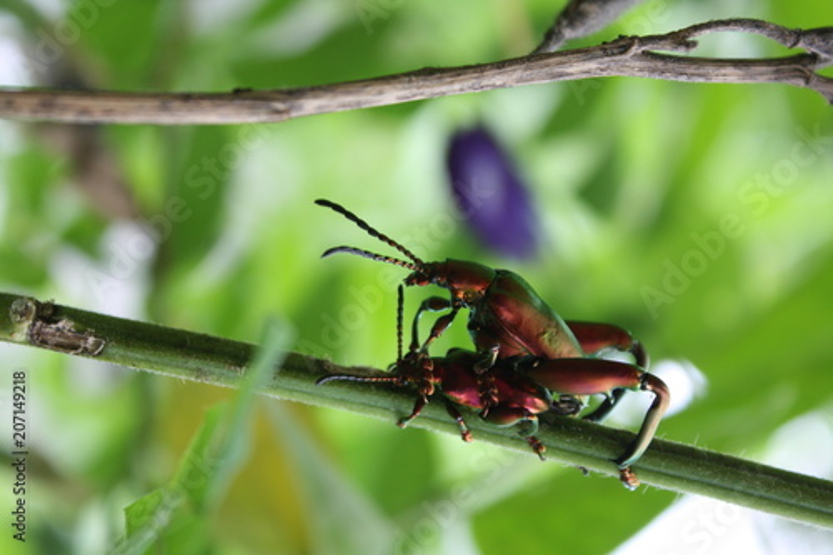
Looking at the purple flower located at <492, 194>, how wide is it, in millimetres? Leave out the unit.
9
Compute the real length of the mating beetle pair located at <510, 350>. I need it in millimetres. Leave out the unit.
32
Depth to the mating beetle pair located at <510, 350>, please. I need it in millimetres. Leave out the unit.
127
Longest side of the purple flower located at <492, 194> — how long, in millimetres? Leave out the unit.
19
What's the range from the camera to the purple flower located at <492, 194>, in millimetres? Leave out the unit.
194
